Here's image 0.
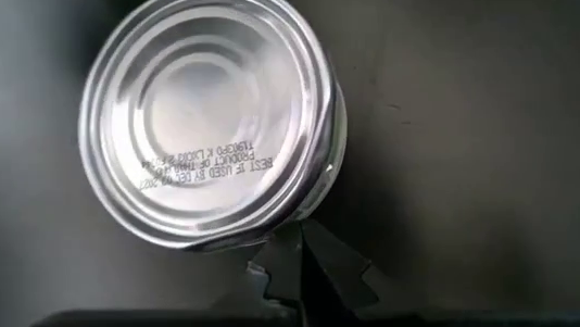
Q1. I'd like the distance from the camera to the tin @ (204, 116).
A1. 4.1 inches

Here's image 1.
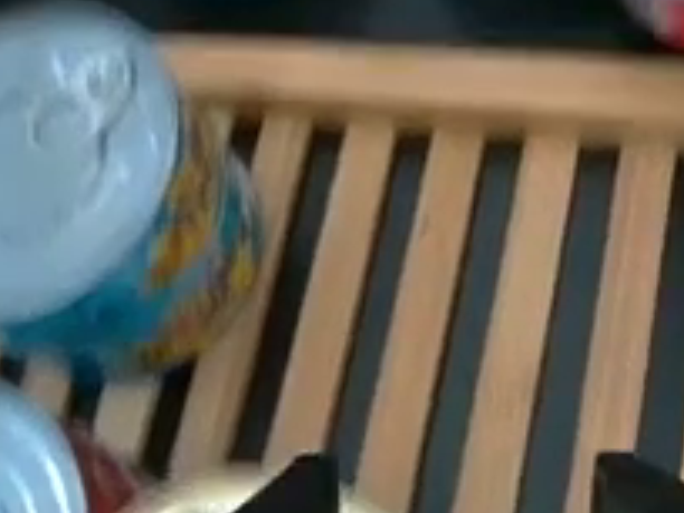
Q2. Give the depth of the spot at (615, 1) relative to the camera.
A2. 12.8 inches

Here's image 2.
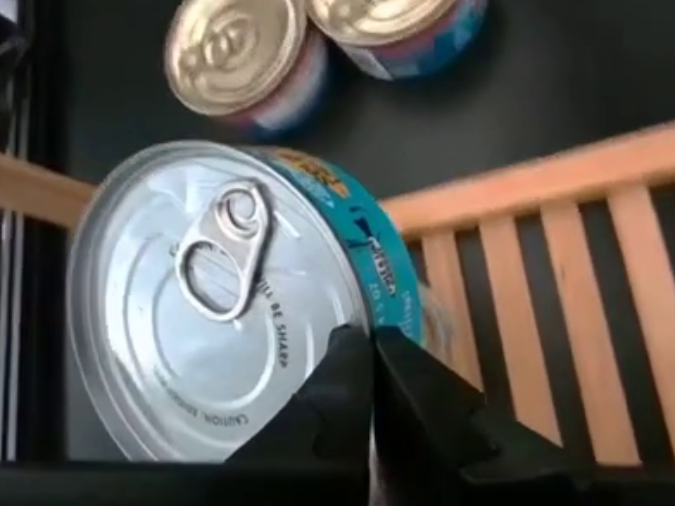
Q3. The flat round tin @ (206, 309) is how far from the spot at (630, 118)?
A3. 8.1 inches

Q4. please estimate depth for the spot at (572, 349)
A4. 9.2 inches

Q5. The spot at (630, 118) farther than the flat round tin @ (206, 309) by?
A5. 4.5 inches

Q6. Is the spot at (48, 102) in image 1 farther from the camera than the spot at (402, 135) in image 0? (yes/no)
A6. yes

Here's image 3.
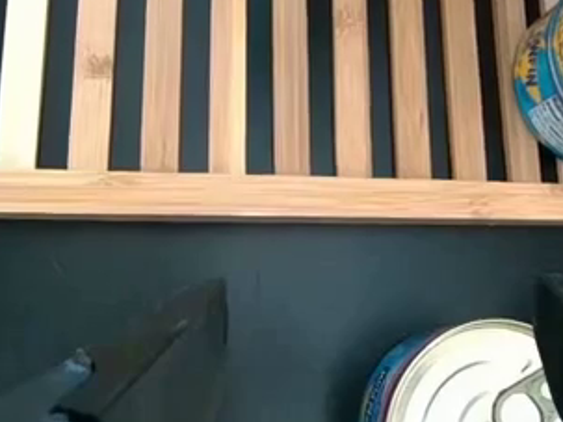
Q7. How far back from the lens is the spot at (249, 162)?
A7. 10.3 inches

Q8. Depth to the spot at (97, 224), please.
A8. 9.8 inches

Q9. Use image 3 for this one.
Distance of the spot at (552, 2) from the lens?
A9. 11.8 inches

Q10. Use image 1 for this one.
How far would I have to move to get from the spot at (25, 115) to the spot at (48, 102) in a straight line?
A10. 0.3 inches

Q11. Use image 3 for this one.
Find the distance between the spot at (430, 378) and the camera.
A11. 8.5 inches

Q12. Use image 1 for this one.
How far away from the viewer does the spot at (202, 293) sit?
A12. 11.4 inches

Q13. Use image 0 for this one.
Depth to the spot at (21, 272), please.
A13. 6.5 inches

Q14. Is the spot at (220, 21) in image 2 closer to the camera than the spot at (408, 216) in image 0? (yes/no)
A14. no

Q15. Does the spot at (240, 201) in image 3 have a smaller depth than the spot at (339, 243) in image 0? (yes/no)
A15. no

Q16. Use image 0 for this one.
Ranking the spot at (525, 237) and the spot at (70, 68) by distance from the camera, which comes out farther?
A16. the spot at (70, 68)

